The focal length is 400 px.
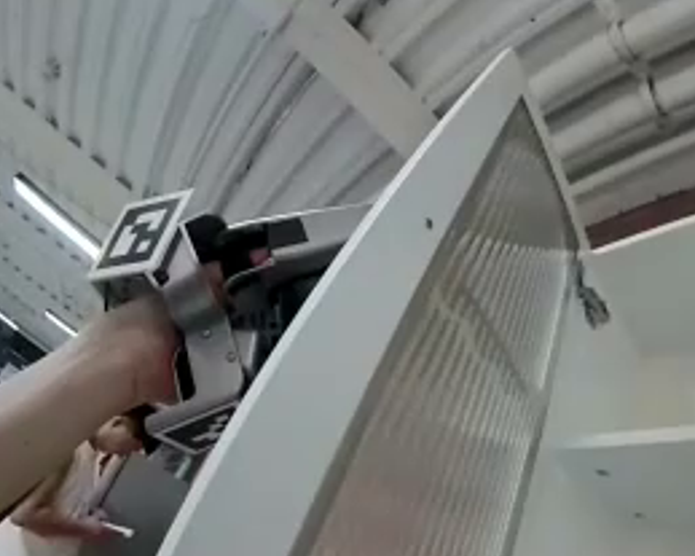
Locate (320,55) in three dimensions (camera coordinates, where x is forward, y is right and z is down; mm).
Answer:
(1404, -107, -763)

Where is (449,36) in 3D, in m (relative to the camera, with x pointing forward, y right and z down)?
(1.348, 0.313, -0.843)

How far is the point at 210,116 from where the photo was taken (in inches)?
82.20

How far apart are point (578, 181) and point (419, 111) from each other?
2.207 ft

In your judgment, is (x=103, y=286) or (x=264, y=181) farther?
(x=264, y=181)

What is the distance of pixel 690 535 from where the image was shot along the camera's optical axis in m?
0.305

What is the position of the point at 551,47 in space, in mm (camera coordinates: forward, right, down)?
(1194, 608, -780)

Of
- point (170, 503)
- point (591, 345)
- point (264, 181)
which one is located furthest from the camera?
point (264, 181)

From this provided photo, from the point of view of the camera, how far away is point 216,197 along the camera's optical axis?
252.2cm

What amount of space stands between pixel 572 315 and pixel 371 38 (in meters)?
1.421

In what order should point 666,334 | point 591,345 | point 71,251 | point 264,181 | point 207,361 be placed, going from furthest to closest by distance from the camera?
1. point 71,251
2. point 264,181
3. point 666,334
4. point 591,345
5. point 207,361

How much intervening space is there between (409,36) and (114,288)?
58.90 inches

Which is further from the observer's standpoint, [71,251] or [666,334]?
[71,251]

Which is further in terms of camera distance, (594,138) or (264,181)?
(264,181)

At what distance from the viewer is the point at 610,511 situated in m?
0.357

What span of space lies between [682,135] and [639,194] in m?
0.222

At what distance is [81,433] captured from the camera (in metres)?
0.218

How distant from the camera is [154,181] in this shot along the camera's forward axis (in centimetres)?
267.9

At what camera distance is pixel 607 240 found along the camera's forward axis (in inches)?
40.03

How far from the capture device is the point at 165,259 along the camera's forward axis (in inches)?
9.06

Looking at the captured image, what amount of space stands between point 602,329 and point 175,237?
1.668ft

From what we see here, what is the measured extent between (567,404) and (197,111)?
7.301 feet

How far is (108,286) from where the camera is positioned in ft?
0.809
